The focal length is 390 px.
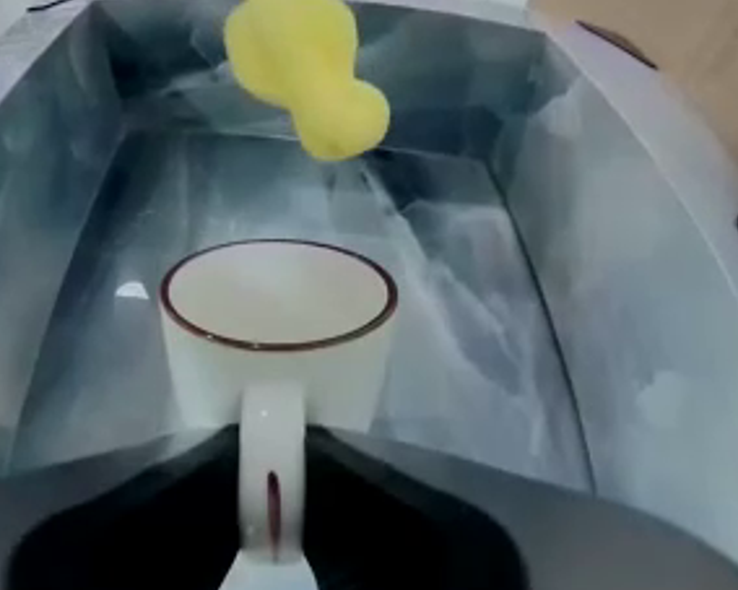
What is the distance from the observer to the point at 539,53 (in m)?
0.272

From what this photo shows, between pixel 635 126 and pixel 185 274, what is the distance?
0.849 feet

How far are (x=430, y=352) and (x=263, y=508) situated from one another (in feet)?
0.572

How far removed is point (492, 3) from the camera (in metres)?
0.271

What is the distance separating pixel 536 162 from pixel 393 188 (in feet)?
0.383

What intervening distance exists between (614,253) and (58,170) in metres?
0.343

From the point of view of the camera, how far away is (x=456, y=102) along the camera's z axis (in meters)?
0.310

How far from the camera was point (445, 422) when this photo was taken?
23.8cm

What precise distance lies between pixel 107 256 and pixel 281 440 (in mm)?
201

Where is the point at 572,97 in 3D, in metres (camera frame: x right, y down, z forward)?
(0.148, -0.132, 0.249)

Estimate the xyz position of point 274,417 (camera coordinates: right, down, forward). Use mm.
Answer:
(-25, 34, 103)

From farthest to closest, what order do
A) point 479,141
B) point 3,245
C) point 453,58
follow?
point 479,141 > point 453,58 > point 3,245

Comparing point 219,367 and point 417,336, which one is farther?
point 417,336

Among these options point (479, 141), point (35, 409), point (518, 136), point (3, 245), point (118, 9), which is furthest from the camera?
point (479, 141)

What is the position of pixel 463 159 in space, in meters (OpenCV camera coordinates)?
(0.094, -0.127, 0.366)

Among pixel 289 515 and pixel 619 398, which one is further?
pixel 619 398

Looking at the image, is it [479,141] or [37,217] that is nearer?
[37,217]

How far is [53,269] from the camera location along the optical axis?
189 mm

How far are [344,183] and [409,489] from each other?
269 millimetres

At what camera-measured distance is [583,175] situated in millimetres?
251

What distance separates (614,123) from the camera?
21.7 centimetres

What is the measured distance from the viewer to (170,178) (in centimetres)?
26.4

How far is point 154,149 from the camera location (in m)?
0.273
